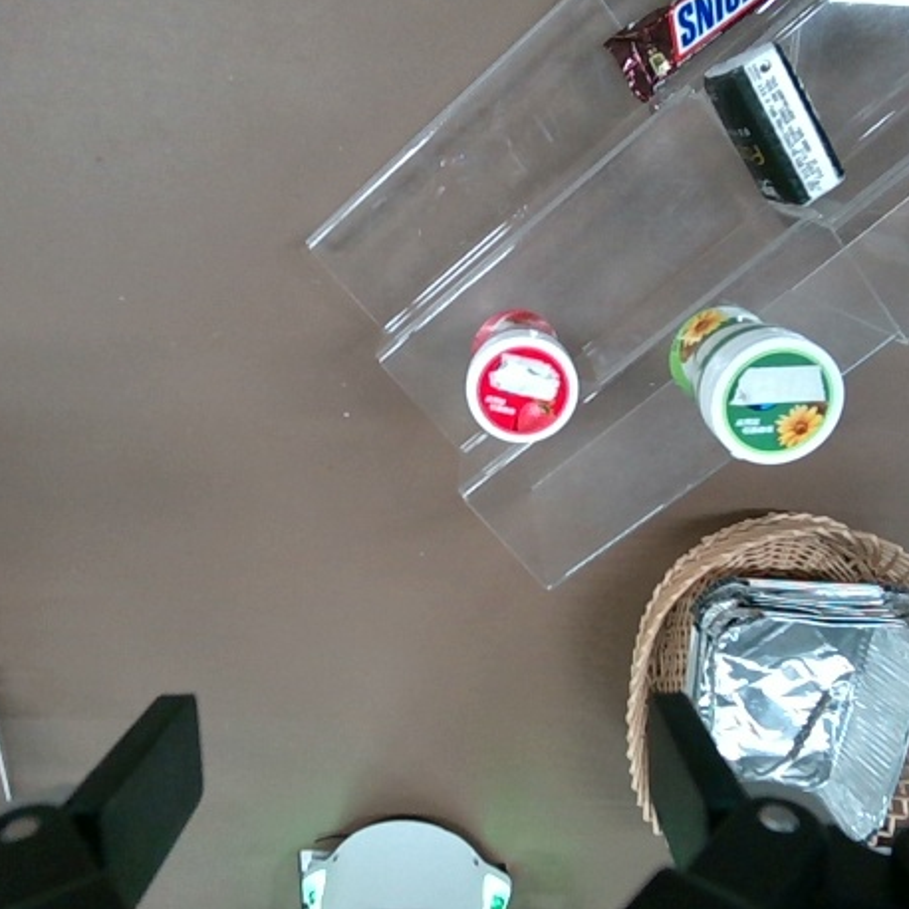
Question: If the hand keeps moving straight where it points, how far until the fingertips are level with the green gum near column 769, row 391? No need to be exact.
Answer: 16 cm.

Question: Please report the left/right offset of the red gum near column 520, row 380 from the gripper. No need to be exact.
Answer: 3 cm right.

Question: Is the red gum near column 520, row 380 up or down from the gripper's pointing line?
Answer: Up.

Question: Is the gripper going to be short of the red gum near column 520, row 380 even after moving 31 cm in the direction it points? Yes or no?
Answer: No.

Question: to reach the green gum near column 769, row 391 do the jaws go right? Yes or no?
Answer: Yes.

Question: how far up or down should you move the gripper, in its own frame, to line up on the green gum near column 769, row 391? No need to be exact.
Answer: 5 cm up.

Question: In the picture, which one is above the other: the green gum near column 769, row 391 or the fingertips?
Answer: The green gum near column 769, row 391.

